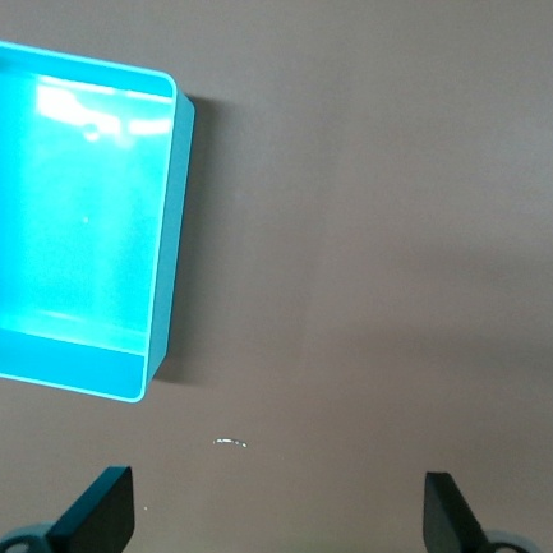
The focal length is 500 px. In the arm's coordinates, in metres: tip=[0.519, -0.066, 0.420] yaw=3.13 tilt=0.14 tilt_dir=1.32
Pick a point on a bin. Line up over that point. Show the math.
Bin: pixel (167, 230)
Going straight down, the gripper lands at: (313, 285)
Offset right in the image ~ -0.150 m
Offset up in the image ~ 0.069 m
Image right, in the arm's axes = (cos(yaw), sin(yaw)) = (cos(3.13), sin(3.13)) = (-1.000, 0.012)
Image up, in the arm's axes = (-sin(yaw), cos(yaw)) = (-0.012, -1.000)
Move = offset right * image right + offset up * image up = -0.150 * (-1.000, 0.012) + 0.069 * (-0.012, -1.000) = (0.149, -0.071) m
Target = tip + move = (0.519, -0.066) + (0.149, -0.071) = (0.668, -0.137) m
Length of the move = sqrt(0.149**2 + (-0.071)**2) = 0.165 m
Lined up before the move (within 0.02 m)? 0.165 >= 0.02, so no
